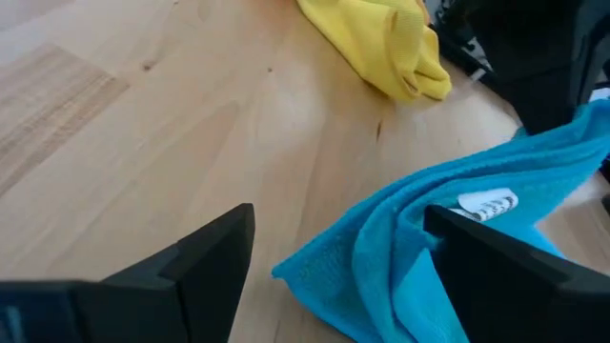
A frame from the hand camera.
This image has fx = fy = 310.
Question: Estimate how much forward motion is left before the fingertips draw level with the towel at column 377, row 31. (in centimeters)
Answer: The towel at column 377, row 31 is 15.9 centimeters ahead.

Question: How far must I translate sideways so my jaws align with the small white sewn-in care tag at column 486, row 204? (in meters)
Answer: I'd say 0.053 meters right.

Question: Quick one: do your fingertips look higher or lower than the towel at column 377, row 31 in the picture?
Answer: In the picture, the fingertips appear lower than the towel at column 377, row 31.

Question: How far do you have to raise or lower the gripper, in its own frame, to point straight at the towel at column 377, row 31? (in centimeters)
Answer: You'd move 7.2 centimeters up.

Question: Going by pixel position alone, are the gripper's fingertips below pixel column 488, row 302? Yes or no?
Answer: No.

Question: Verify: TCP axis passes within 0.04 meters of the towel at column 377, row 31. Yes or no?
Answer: no

